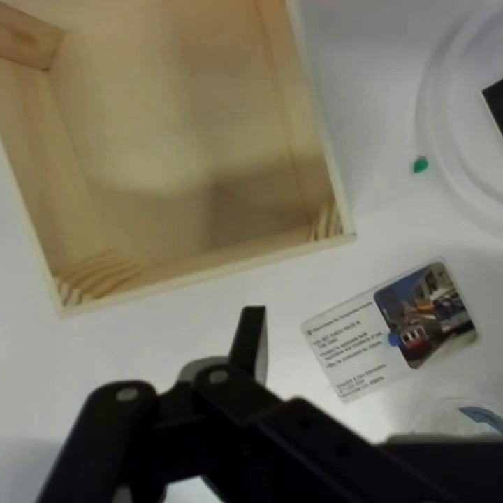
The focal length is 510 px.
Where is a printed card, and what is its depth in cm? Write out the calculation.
Pixel: (349, 357)
Endpoints: (320, 365), (460, 295)
Apparent size = sqrt((460 - 320)**2 + (365 - 295)**2) = 157 px
Physical size ~ 8.5 cm
Depth = focal length * physical size / apparent size = 510 * 8.5 / 157 = 27.6 cm
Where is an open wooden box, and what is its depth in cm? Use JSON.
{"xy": [209, 267], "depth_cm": 21.1}
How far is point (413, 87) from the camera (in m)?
0.251
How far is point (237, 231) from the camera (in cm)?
26.5
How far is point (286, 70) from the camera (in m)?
0.248
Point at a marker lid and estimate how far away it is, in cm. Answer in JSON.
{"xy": [462, 133], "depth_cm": 25.5}
